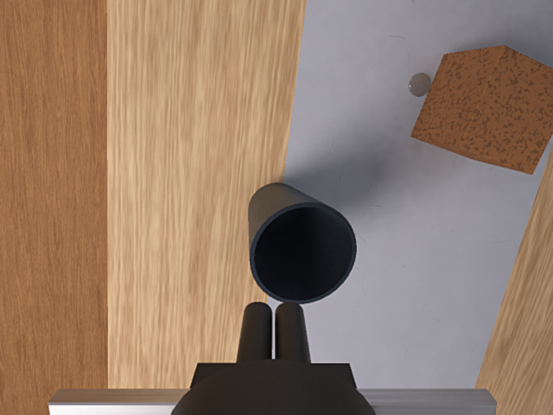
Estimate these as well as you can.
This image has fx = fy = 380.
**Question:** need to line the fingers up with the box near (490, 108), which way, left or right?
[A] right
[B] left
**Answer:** A

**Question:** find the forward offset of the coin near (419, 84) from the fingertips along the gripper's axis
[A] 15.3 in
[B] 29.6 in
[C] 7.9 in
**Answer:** C

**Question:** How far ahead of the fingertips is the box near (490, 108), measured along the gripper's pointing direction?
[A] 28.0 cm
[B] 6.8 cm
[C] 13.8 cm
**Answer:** C

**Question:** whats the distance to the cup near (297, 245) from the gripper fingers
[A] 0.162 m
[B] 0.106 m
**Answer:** A

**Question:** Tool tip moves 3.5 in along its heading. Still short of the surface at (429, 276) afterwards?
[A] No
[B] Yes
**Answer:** B

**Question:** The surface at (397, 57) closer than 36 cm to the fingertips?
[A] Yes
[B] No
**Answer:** A

